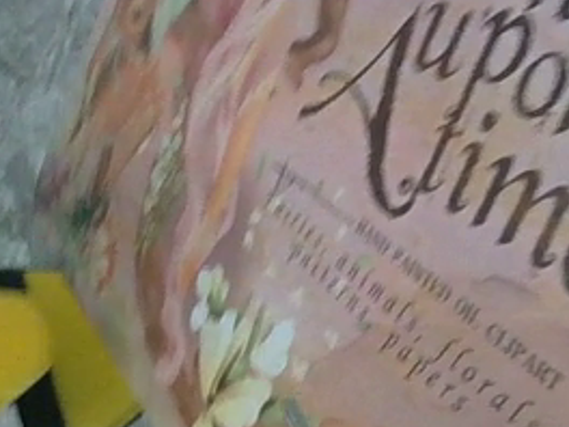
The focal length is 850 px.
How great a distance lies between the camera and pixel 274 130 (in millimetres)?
147

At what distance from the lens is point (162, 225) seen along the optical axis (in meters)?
0.176

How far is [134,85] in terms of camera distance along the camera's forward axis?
20.1 centimetres

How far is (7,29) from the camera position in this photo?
2.130 ft

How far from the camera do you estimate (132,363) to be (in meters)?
0.179

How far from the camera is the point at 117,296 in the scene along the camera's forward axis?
0.189m

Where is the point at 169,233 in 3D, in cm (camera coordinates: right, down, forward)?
(-2.3, 0.4, 17.3)

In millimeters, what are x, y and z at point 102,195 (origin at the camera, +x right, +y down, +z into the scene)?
(-42, -4, 205)

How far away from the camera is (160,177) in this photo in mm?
180

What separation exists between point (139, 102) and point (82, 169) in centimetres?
3.1

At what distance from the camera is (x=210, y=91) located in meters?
0.168

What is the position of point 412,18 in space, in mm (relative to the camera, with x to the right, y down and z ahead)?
(18, -27, 120)

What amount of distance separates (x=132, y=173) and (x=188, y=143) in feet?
0.082

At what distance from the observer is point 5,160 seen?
0.586m

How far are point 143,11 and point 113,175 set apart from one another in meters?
0.039
